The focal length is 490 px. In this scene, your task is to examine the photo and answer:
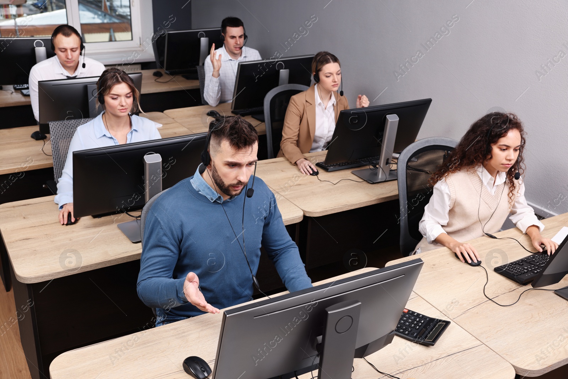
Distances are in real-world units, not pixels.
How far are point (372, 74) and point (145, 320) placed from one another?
7.54 feet

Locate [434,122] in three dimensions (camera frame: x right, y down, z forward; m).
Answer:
(0.96, -0.42, 3.12)

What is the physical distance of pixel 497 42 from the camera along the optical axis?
2650mm

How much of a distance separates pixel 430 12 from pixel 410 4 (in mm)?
171

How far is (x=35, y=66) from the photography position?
3424mm

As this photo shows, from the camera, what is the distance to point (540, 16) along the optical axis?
7.98ft

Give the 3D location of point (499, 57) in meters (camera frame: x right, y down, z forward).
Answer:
(1.17, -0.71, 2.66)

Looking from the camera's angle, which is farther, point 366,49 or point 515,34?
point 366,49

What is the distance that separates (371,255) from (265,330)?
7.32 ft

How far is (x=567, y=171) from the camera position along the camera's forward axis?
97.2 inches

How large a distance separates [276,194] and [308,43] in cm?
205

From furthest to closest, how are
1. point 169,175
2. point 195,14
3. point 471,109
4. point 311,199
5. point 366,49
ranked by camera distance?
1. point 195,14
2. point 366,49
3. point 471,109
4. point 311,199
5. point 169,175

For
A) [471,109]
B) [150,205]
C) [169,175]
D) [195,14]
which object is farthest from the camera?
[195,14]

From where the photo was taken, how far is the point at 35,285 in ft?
6.05

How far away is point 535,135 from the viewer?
2.57 metres

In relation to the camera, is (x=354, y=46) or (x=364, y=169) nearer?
(x=364, y=169)

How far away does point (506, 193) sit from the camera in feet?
7.09

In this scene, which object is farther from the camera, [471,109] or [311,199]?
[471,109]

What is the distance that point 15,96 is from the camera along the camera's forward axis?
390 centimetres

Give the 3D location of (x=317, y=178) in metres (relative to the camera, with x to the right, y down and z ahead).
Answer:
(0.18, -0.06, 2.65)

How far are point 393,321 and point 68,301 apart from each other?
134 cm

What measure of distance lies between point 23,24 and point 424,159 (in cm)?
473

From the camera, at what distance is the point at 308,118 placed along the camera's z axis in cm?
298
